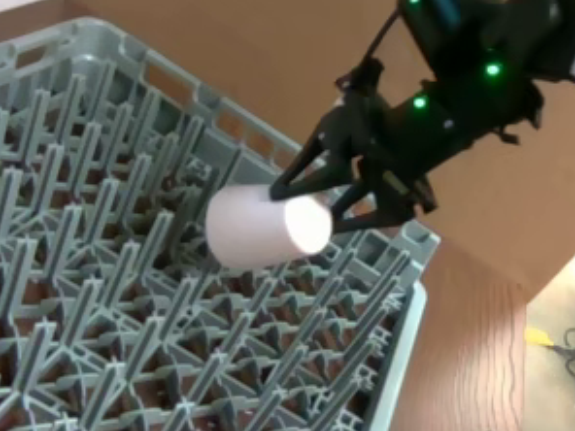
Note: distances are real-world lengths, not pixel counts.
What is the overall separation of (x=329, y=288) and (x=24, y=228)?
0.975 ft

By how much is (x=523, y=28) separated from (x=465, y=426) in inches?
17.57

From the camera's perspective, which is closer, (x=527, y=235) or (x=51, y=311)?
(x=51, y=311)

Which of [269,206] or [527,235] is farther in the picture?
[527,235]

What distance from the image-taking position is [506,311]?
86.4 cm

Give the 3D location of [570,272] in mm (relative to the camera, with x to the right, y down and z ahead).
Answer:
(1410, 281, 2961)

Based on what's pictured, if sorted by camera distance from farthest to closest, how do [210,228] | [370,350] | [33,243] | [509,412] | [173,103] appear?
[173,103] > [509,412] > [370,350] > [210,228] > [33,243]

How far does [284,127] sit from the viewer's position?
0.948 m

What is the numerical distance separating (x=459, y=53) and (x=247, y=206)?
0.671 ft

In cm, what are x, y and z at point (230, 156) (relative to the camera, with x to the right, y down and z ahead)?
(-6.2, -6.8, 76.5)

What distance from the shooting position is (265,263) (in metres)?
0.538

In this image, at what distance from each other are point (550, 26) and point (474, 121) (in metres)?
0.088

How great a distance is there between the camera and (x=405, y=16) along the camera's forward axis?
47.2 centimetres

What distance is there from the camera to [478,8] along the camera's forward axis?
1.412 feet

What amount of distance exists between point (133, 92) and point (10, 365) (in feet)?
1.197

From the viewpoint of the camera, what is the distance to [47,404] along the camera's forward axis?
0.491 meters

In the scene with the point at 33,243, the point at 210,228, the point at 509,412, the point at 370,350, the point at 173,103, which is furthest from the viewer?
the point at 173,103

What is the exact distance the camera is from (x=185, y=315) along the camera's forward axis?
1.934ft

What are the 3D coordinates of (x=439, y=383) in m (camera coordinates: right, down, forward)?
(0.174, 0.192, 0.694)

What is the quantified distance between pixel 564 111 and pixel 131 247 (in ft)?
1.913

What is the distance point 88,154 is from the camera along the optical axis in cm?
65.2

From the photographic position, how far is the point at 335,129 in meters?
0.471
